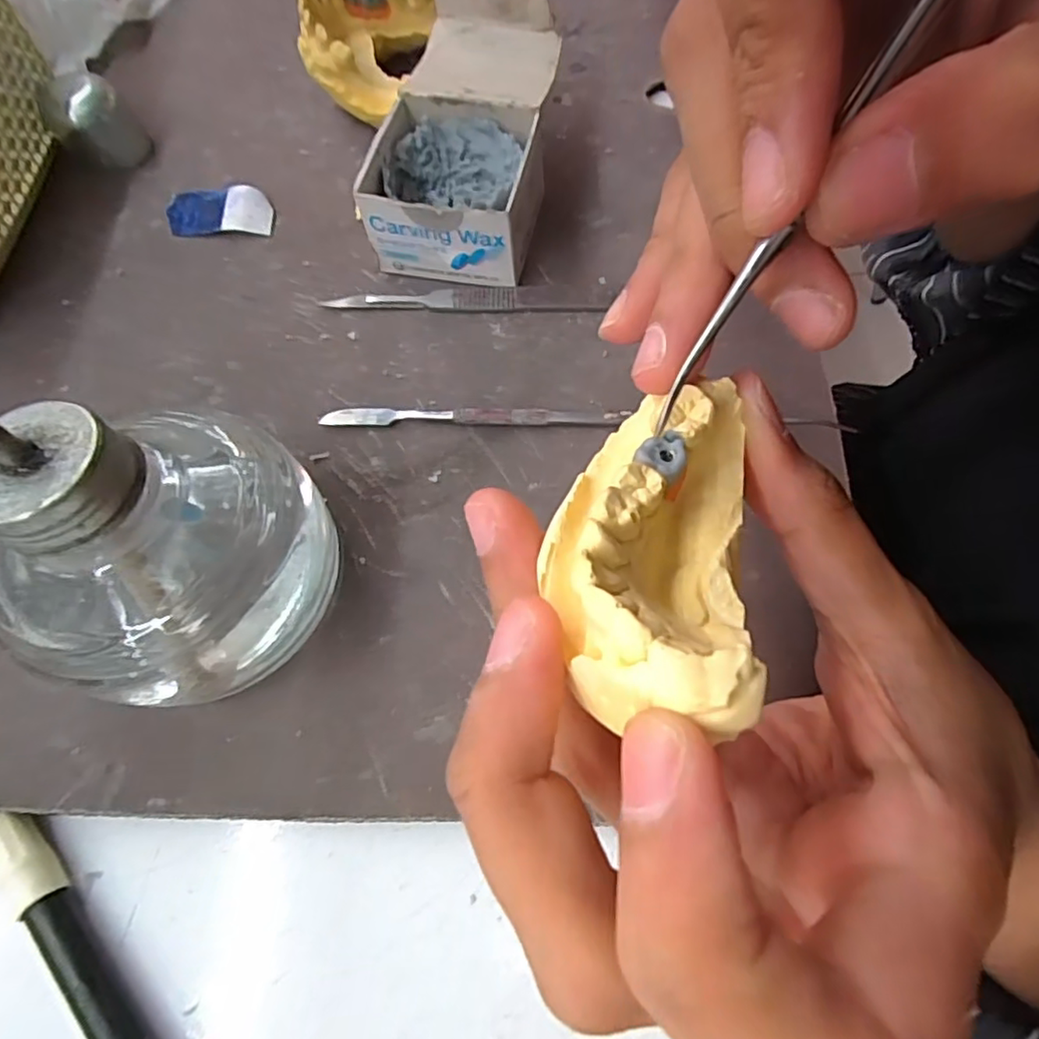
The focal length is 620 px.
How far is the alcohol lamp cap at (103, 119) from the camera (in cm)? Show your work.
Endpoints: (59, 76), (133, 169)
Actual size ≈ 4.8 cm
Size in the image = √((133 - 59)² + (169 - 76)²) = 119 px
Distance = focal length × actual size / size in the image = 620 × 4.8 / 119 = 25.0 cm
